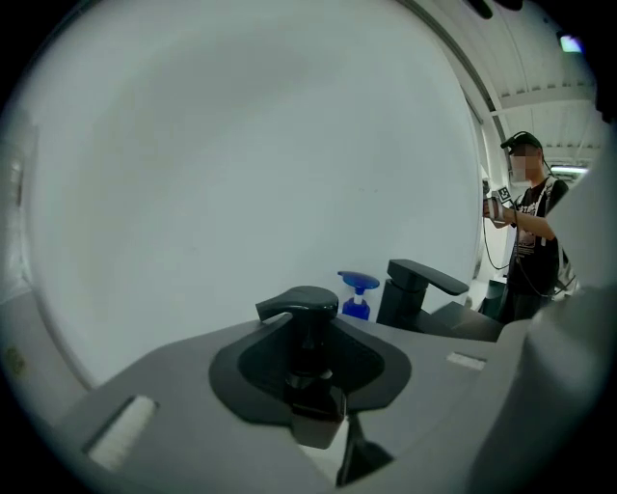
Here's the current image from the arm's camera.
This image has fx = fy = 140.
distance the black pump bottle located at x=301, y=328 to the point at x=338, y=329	3.0 cm
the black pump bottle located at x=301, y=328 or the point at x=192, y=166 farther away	The point at x=192, y=166
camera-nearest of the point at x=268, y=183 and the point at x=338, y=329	The point at x=338, y=329
